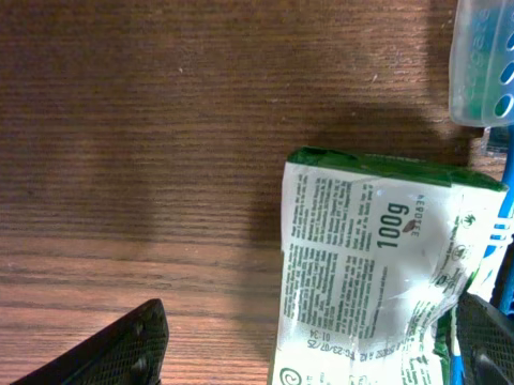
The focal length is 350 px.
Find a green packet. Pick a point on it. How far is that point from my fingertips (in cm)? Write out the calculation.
Where the fingertips would meet: at (297, 318), depth ≈ 9.5 cm
Green packet: at (390, 217), depth ≈ 8.1 cm
Ahead = object depth - fingertip depth = 8.1 - 9.5 = -1.4 cm
Right of the fingertips ≈ 2.2 cm
Down from the fingertips ≈ -2.9 cm
Distance = √(ahead² + right² + down²) = √((-1.4)² + 2.2² + (-2.9)²) = 3.9 cm
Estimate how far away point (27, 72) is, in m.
0.106
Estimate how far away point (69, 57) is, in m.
0.105
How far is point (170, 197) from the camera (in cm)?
11.4
